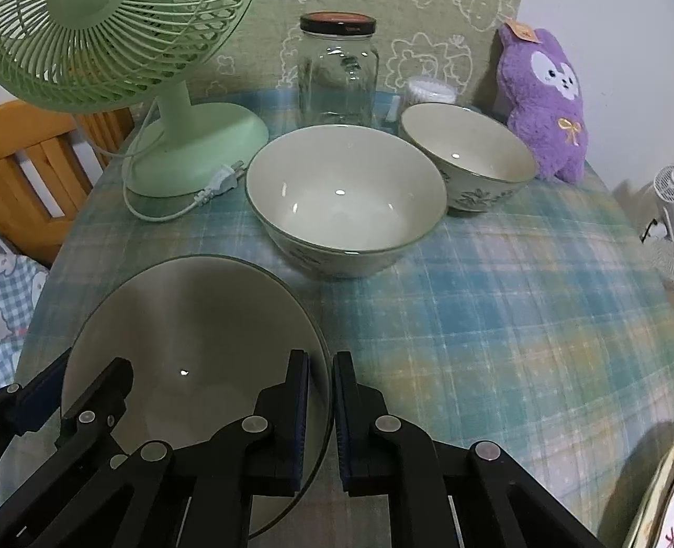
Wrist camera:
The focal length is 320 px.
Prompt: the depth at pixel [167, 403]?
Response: Pixel [167, 403] sits about 14.1 centimetres away.

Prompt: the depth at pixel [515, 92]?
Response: Pixel [515, 92] sits about 31.3 centimetres away.

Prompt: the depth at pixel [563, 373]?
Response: Pixel [563, 373] sits about 19.6 centimetres away.

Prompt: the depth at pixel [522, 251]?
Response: Pixel [522, 251] sits about 26.3 centimetres away.

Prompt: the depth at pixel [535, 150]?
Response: Pixel [535, 150] sits about 32.0 centimetres away.

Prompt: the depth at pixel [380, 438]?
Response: Pixel [380, 438] sits about 7.3 centimetres away.

